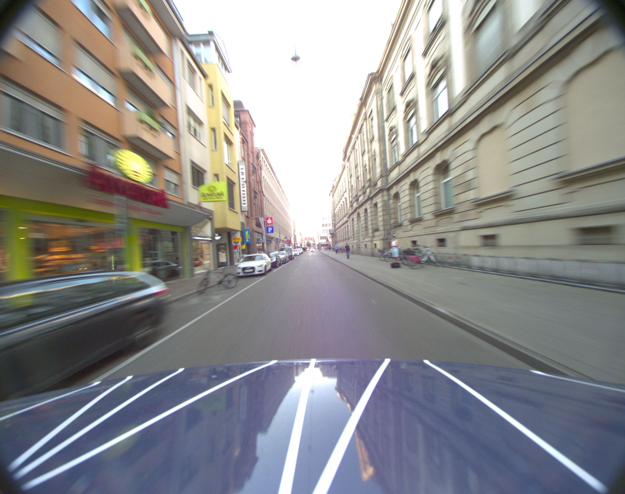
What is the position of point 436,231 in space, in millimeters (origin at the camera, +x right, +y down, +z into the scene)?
(7295, -1055, 13053)

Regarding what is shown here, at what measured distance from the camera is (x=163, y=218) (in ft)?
34.8

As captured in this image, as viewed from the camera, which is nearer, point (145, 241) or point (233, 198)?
point (145, 241)

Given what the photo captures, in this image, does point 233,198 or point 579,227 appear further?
point 233,198

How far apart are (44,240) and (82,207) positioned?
1.40 metres

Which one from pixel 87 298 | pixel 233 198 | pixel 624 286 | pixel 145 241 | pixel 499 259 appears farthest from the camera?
pixel 233 198

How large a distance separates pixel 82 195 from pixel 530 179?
1434 cm

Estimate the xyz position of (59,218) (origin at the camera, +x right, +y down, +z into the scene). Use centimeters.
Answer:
(-801, -96, 692)

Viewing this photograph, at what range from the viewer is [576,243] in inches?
239

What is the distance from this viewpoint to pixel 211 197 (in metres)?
12.8

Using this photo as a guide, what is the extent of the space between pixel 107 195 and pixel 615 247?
13867 mm

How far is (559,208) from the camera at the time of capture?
6.64 meters

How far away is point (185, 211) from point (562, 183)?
1465cm

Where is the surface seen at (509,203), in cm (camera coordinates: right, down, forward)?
(741, -173, 832)

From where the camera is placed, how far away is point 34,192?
566 centimetres

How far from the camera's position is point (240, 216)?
2105 cm

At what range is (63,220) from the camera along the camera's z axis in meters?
7.04

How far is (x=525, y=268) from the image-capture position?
24.6 feet

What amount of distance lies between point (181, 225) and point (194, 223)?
74 centimetres

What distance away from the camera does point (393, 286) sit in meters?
8.16

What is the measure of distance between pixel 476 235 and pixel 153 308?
38.5 feet

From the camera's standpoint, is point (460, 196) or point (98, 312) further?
point (460, 196)

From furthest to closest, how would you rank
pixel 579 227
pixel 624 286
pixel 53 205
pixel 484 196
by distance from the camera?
pixel 484 196 > pixel 53 205 > pixel 579 227 > pixel 624 286
